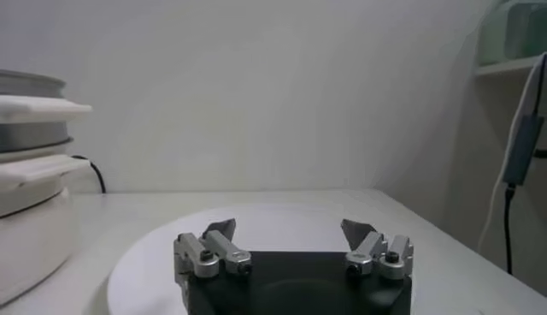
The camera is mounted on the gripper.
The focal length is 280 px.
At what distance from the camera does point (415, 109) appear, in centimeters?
64.0 centimeters

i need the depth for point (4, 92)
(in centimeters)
25.2 centimeters

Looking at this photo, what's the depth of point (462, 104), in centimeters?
64.7 centimeters

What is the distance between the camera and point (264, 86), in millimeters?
603 millimeters

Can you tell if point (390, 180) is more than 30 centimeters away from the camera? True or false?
True

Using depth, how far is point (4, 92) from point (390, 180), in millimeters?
675 millimeters

